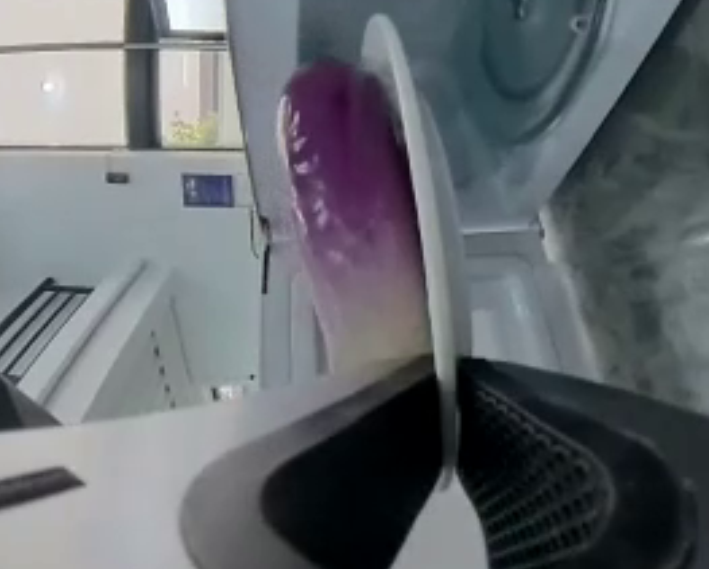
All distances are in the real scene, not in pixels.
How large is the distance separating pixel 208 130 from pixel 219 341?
2.102 metres

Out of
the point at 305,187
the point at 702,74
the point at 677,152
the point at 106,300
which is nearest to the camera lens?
the point at 305,187

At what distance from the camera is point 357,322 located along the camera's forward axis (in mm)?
122

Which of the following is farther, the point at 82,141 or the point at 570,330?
the point at 82,141

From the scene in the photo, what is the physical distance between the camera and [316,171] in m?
0.115

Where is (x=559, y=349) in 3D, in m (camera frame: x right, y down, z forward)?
(0.156, 0.057, 0.299)

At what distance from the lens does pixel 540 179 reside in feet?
0.966

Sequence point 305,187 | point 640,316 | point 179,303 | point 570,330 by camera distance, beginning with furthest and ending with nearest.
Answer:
point 179,303 → point 570,330 → point 640,316 → point 305,187

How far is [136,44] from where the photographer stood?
9.933 ft

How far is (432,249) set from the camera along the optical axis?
0.339 ft

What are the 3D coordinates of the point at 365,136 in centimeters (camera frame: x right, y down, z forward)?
(0.2, -4.1, 11.0)

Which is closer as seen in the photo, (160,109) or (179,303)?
(160,109)

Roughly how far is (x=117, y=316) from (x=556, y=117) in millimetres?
3808

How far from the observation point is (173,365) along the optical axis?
421.6cm

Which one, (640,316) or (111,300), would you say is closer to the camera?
(640,316)

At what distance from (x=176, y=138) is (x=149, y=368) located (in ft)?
6.537

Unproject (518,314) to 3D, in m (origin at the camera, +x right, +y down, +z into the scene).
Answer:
(0.128, 0.028, 0.310)

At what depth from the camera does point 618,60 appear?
18.3 cm

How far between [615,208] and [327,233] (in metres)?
0.238

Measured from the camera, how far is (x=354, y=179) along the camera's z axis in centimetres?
11.2

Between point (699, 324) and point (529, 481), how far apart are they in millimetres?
197

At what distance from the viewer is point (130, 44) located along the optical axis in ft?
9.918

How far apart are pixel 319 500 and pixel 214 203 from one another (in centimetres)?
387.8
